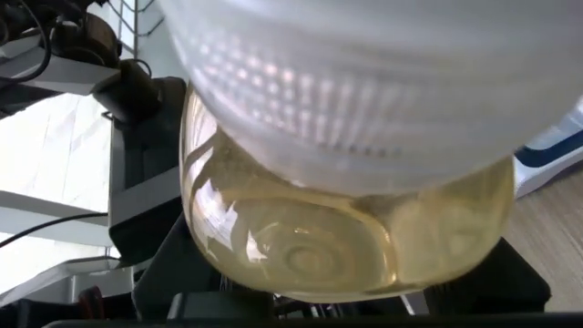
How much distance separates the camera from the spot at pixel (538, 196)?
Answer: The camera is 28.7 centimeters from the spot at pixel (538, 196).
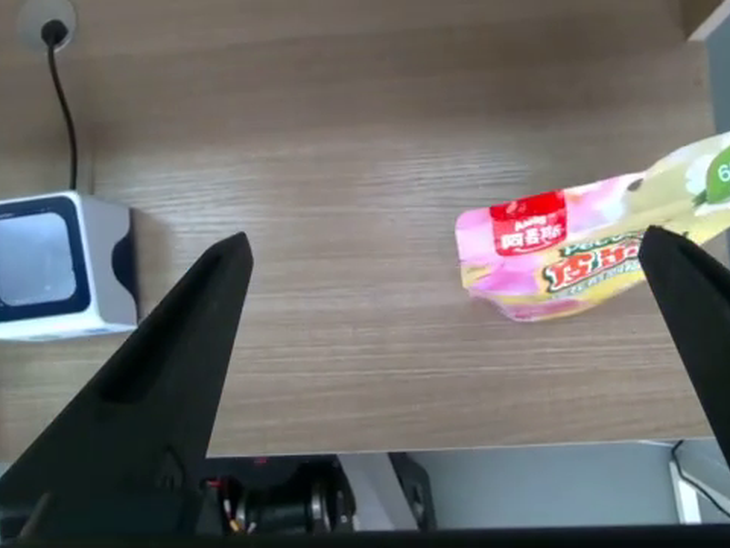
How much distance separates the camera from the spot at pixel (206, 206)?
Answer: The camera is 45.5 centimeters from the spot at pixel (206, 206).
